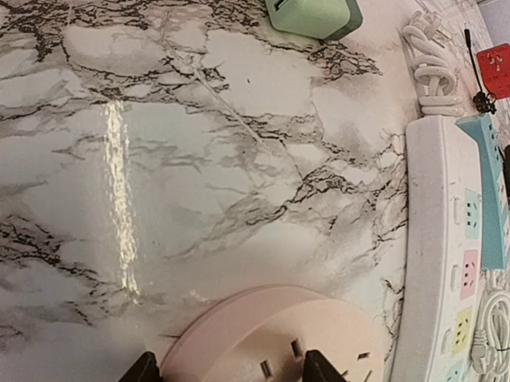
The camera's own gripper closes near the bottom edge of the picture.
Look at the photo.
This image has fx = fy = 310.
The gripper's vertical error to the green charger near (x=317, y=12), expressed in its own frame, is 4.7 inches up.
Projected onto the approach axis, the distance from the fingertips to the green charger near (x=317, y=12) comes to 3.2 inches.
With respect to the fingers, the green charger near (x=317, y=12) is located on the right.
